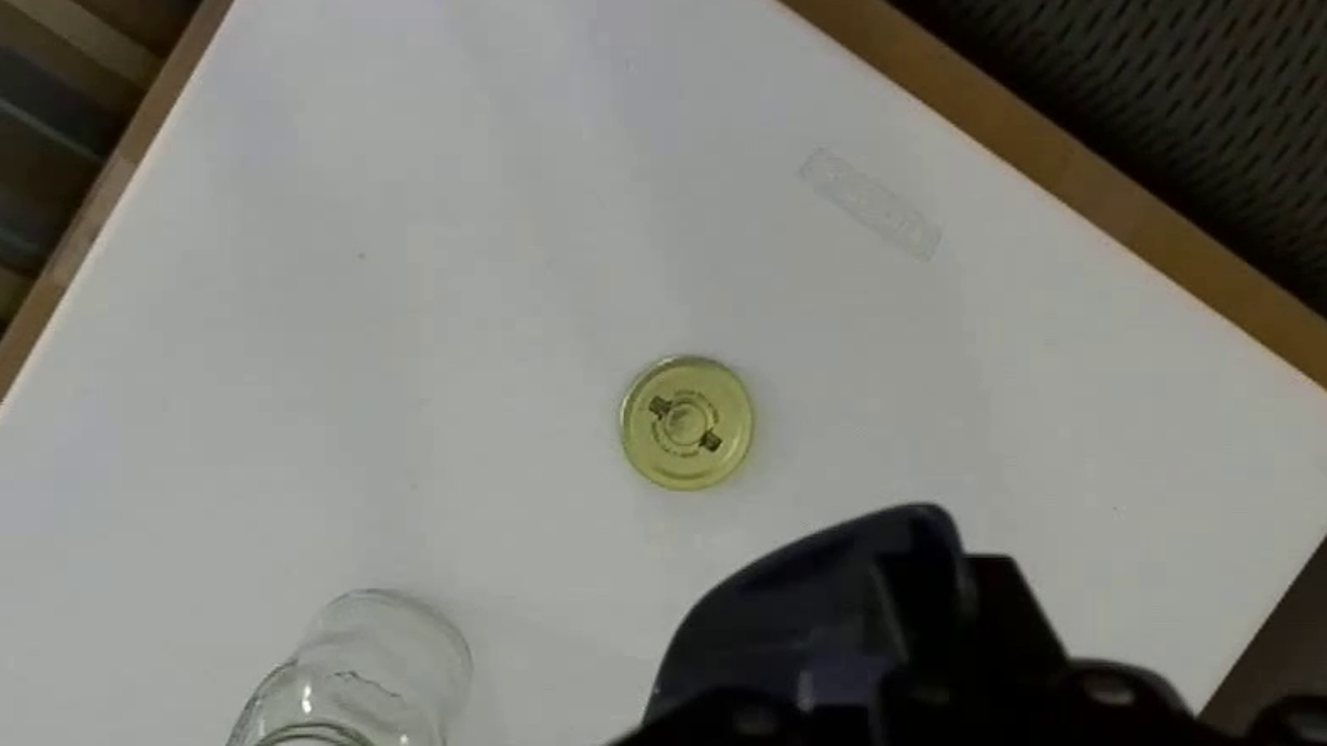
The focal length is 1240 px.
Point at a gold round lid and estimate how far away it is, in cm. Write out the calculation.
Location: (683, 411)
Endpoints: (687, 356), (687, 489)
Size in pixels = 489 - 356 = 133 px
True size ~ 6.6 cm
Distance = focal length * true size / size in pixels = 1240 * 6.6 / 133 = 61.5 cm
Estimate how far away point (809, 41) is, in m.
0.601
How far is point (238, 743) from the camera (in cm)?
48.3
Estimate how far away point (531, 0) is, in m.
0.586
